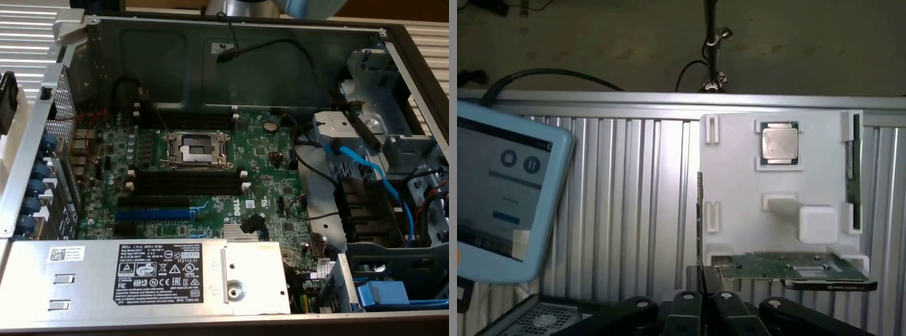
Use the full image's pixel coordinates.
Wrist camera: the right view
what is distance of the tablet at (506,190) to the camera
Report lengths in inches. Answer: 14.5
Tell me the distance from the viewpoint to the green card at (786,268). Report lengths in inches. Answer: 12.1
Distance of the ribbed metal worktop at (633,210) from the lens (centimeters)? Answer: 37.8
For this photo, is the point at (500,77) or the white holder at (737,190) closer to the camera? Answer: white holder at (737,190)
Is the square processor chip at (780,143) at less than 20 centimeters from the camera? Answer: no
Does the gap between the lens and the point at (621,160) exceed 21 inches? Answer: no
